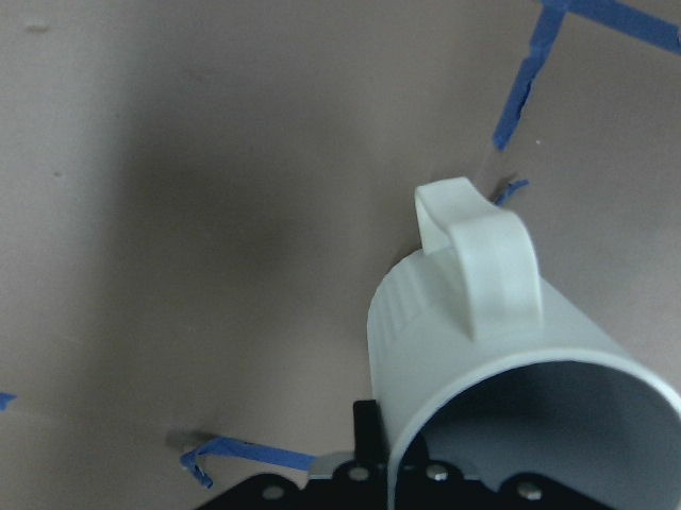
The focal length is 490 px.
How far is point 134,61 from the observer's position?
7.58 inches

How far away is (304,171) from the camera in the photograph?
0.210 meters

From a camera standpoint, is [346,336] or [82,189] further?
[346,336]

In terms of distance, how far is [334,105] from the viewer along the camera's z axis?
203 millimetres

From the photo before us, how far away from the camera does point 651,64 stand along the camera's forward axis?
0.682 ft

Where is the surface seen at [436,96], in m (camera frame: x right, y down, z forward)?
(0.039, -0.067, 0.205)

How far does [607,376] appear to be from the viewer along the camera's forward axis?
163 mm

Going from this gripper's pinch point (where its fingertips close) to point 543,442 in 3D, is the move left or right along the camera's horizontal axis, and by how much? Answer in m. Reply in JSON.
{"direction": "right", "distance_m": 0.060}

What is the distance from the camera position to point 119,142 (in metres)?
0.201

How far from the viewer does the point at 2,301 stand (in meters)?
0.217

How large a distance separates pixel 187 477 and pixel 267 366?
0.076 meters

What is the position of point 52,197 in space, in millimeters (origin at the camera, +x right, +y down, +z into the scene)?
(-121, -25, 205)

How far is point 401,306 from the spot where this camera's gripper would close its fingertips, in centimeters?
4.4

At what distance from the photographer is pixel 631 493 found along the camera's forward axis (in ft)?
0.489

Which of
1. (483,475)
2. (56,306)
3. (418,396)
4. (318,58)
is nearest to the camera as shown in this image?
(418,396)

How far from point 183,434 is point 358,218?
138mm

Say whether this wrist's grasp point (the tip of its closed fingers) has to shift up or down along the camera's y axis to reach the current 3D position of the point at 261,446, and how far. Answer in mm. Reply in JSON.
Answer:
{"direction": "down", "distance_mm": 39}

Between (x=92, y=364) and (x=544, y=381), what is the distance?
0.199m

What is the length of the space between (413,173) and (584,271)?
97mm

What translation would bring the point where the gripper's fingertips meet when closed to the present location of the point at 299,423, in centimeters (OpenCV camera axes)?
(-3.4, 2.6, 8.7)

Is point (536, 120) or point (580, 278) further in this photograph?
point (580, 278)

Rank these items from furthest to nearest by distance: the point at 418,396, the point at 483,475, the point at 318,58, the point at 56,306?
the point at 56,306 → the point at 318,58 → the point at 483,475 → the point at 418,396

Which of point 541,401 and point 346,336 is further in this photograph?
point 346,336

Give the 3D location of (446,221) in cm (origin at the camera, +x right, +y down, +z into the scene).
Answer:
(3.0, -1.0, 14.3)

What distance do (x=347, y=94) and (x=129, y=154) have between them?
0.305 feet

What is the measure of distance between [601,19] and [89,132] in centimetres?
21.3

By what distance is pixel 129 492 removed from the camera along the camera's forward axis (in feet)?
0.825
